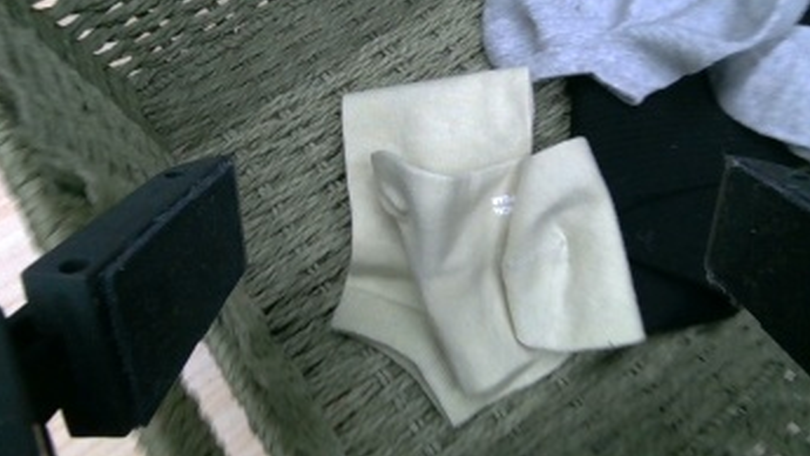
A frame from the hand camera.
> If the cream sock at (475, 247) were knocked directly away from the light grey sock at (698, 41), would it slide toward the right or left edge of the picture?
left
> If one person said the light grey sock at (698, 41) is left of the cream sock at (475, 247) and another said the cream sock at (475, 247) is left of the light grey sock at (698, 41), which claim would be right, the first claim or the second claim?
the second claim
